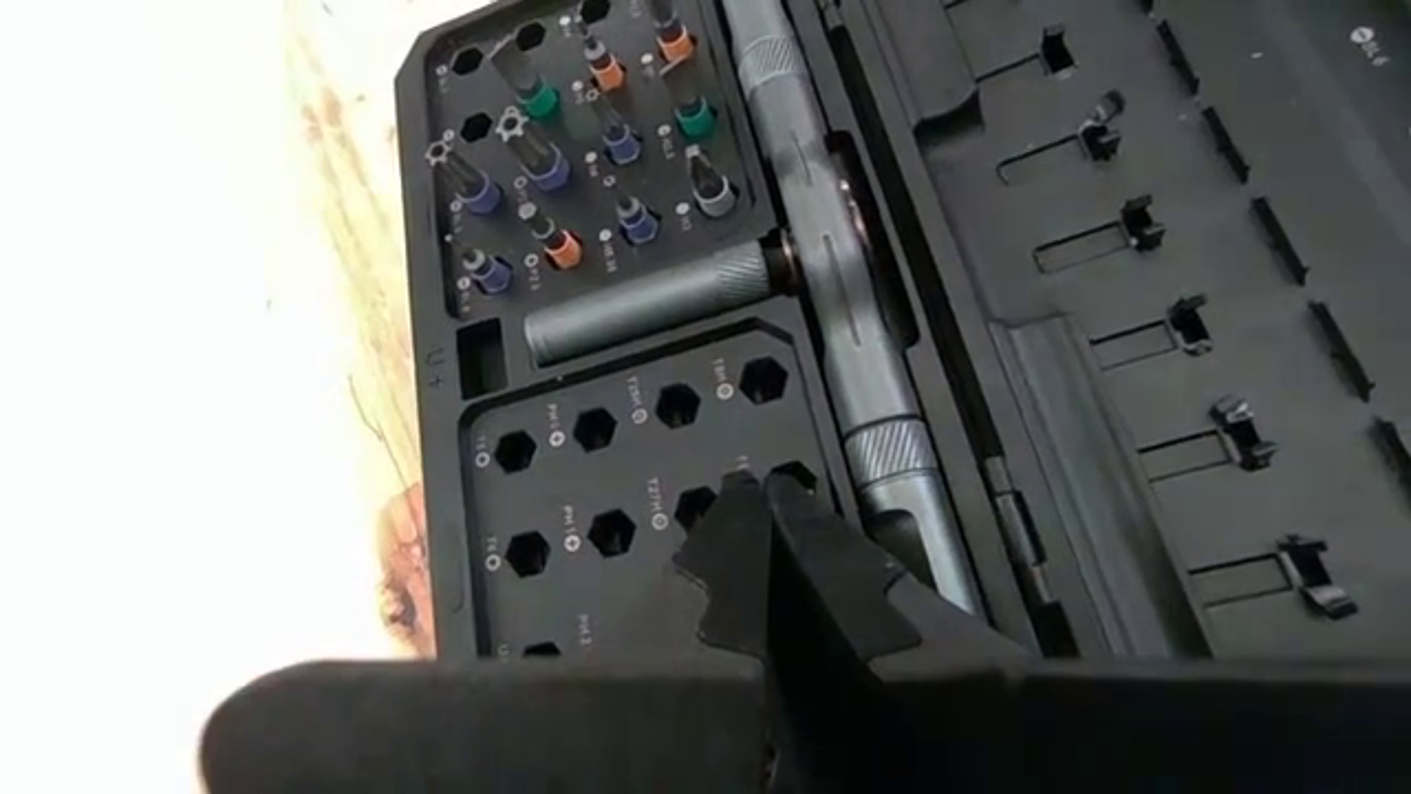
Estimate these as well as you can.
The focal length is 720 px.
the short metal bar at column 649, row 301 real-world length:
4.6 cm
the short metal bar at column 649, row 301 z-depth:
11.6 cm
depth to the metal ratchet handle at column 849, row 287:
11.0 cm
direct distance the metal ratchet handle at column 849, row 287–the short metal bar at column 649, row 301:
3.2 cm
